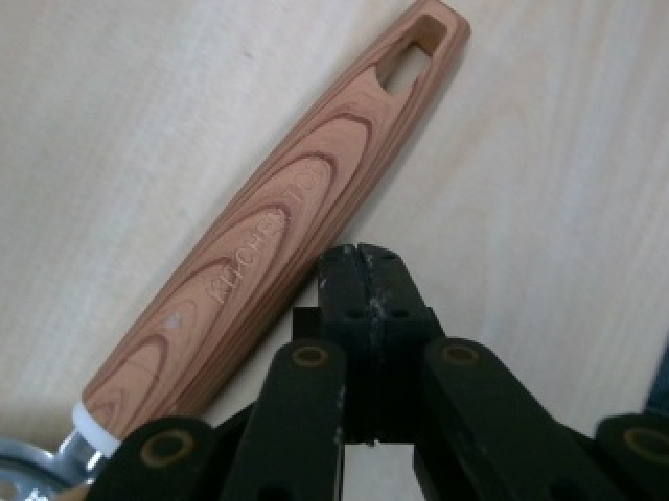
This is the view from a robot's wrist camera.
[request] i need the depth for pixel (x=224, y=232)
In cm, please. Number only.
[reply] 10.6
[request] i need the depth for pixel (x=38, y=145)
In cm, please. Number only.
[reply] 10.8
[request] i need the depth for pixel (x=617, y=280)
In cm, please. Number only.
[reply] 12.6
